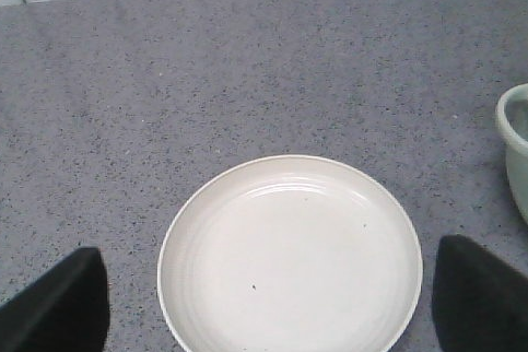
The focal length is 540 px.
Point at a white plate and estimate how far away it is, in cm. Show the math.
Position in the image: (290, 265)
Edge pixels: (157, 274), (421, 274)
Apparent size = 421 − 157 = 264 px
Actual size ≈ 19.0 cm
Distance = focal length × actual size ÷ apparent size = 540 × 19.0 ÷ 264 = 38.9 cm
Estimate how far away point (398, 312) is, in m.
0.371
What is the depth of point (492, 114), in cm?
51.7
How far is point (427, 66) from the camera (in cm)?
57.4
